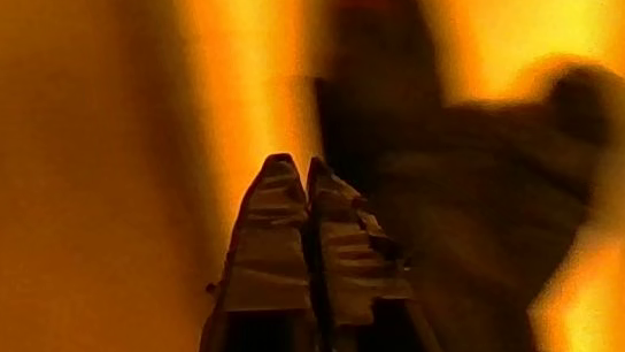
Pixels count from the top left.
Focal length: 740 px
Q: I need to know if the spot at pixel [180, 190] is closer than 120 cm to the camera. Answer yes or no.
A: Yes
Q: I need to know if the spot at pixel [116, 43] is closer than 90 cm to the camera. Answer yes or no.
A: Yes
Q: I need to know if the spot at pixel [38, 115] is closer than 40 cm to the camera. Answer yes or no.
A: No
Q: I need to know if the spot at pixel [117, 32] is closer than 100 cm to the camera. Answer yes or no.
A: Yes
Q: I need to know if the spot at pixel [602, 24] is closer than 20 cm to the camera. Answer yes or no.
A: No
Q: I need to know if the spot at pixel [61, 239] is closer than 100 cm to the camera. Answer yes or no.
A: Yes
